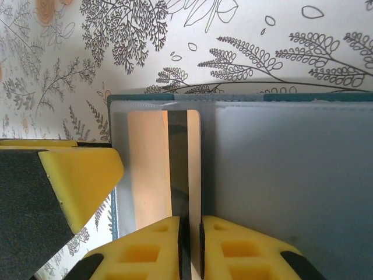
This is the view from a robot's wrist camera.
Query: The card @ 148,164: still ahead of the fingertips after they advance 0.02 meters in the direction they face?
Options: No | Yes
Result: Yes
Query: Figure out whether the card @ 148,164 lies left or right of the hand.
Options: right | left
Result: left
